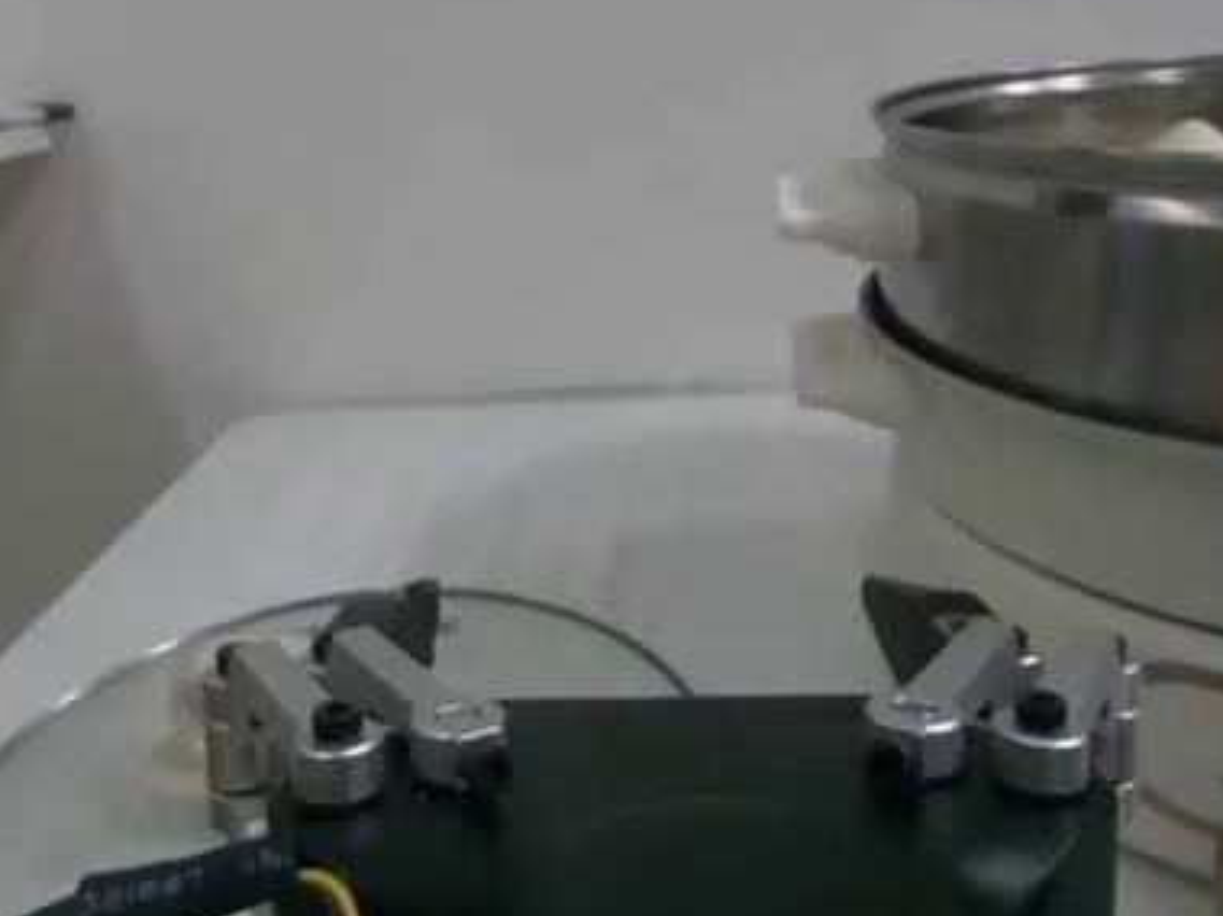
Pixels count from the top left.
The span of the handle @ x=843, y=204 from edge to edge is 0.05 metres.
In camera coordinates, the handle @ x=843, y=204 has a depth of 0.35 metres.
